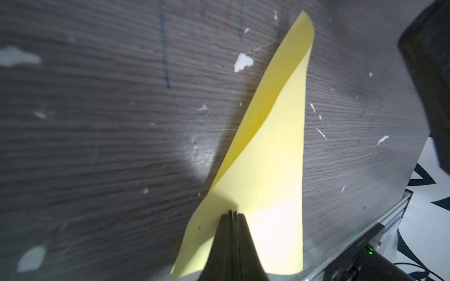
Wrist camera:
Question: Is the yellow paper at (x=256, y=184) right of the gripper or left of it?
A) right
B) left
Answer: A

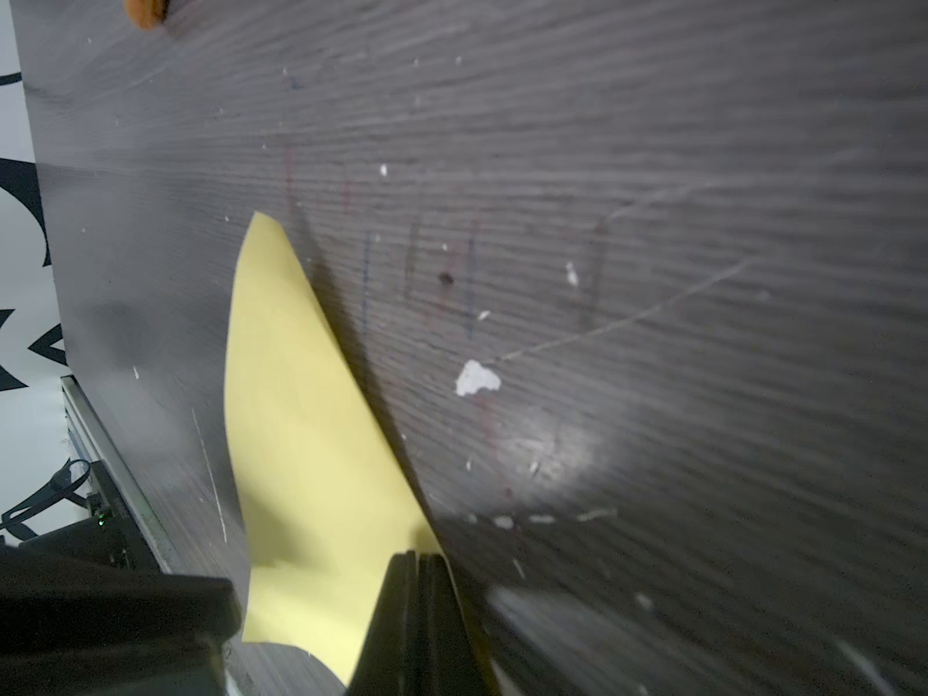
Question: Is the yellow paper at (x=331, y=511) right of the gripper or left of it?
A) left
B) right
Answer: A

